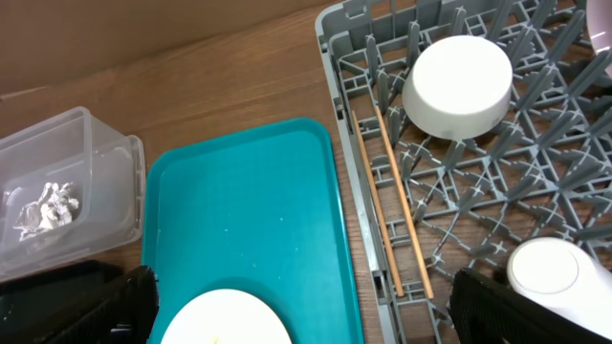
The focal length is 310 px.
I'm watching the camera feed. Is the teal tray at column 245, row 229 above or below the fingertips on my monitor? The teal tray at column 245, row 229 appears above the fingertips in the photo.
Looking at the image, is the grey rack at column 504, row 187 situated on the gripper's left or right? Hmm, right.
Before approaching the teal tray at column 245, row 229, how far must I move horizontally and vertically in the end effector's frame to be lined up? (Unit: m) Go 0.084 meters left and 0.187 meters down.
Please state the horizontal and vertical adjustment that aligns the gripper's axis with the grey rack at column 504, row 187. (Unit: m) You'd move 0.228 meters right and 0.093 meters down.
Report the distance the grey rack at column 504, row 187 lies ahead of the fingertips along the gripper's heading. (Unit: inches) Approx. 9.5 inches.
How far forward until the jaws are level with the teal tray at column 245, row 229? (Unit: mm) Approx. 292 millimeters.
